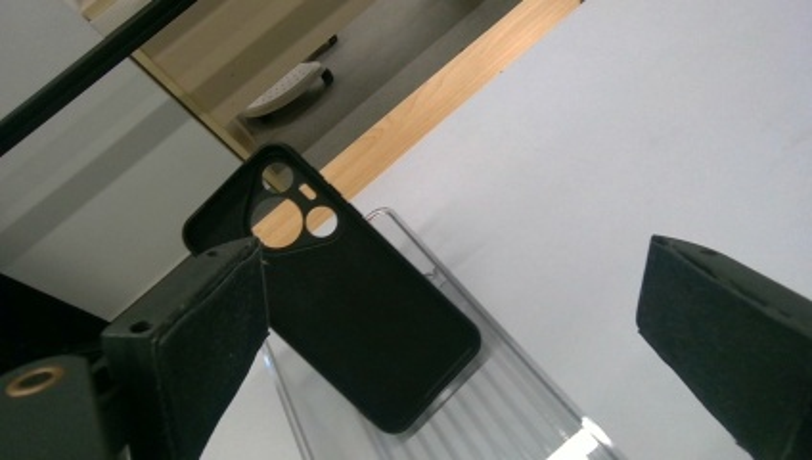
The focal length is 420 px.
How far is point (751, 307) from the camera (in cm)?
6.1
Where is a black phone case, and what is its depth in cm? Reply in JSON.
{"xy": [359, 313], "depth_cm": 23.2}
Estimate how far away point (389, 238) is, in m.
0.323
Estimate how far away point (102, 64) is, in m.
0.794
